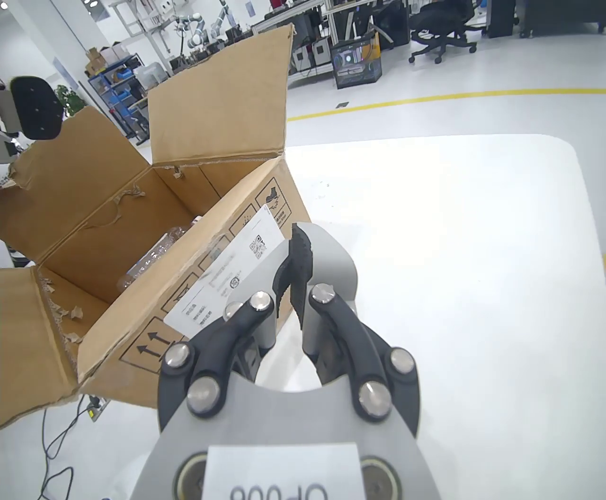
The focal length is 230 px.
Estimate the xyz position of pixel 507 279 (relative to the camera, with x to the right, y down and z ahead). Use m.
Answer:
(0.222, 0.037, 0.223)

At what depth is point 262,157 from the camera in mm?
226

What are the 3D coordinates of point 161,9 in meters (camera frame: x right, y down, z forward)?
(-2.612, -4.619, 4.040)

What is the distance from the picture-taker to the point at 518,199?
0.893 feet

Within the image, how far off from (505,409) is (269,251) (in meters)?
0.235

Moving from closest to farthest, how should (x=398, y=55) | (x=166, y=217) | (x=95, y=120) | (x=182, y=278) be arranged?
(x=182, y=278)
(x=95, y=120)
(x=166, y=217)
(x=398, y=55)

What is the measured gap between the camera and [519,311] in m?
0.201

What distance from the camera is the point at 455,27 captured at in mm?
2054

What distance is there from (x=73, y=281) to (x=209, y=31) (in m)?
5.596

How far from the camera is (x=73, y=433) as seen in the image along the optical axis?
94.7cm

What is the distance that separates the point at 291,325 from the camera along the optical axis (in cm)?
27.6

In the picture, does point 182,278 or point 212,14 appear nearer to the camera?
point 182,278

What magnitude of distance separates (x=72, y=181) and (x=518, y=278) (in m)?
0.572

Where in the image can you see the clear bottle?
(156,255)

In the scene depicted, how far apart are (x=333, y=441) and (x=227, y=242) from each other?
0.146 metres

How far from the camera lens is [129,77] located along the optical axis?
14.221 feet

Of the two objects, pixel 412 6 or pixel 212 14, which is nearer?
pixel 412 6

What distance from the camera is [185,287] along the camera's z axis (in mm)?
158
